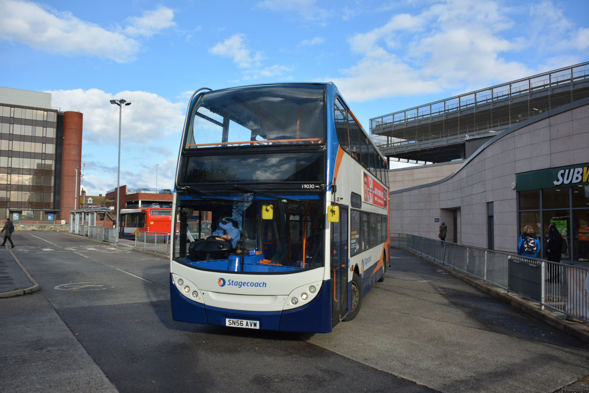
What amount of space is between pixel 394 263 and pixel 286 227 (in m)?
14.8

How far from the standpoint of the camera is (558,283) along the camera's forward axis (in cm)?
852

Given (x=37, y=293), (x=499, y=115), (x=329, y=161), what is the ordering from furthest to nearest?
1. (x=499, y=115)
2. (x=37, y=293)
3. (x=329, y=161)

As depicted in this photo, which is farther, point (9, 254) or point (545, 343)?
point (9, 254)

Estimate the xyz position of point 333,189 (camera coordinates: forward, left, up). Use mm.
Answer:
(6477, -575, 107)

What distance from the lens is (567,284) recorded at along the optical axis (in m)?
8.12

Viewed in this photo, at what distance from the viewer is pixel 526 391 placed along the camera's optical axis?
494cm

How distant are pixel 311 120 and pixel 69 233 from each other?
51.9m

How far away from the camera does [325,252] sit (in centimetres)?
630

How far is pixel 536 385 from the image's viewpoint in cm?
515

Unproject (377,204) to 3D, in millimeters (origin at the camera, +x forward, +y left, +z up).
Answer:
(11673, -2206, -205)

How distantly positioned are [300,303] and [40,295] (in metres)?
7.79

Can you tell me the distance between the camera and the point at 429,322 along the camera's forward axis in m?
8.44

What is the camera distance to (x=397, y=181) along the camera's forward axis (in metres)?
42.5

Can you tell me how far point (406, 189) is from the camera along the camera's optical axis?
3829 centimetres

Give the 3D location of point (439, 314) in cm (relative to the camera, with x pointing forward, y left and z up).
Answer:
(914, -303, -247)

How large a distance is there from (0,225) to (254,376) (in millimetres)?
82735

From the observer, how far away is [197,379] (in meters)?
5.09

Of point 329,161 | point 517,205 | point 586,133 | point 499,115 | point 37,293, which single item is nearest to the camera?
point 329,161

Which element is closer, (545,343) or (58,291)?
(545,343)

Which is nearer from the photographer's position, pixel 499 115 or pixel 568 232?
pixel 568 232

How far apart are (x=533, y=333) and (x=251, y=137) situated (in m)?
5.97

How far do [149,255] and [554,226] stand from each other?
19.0m
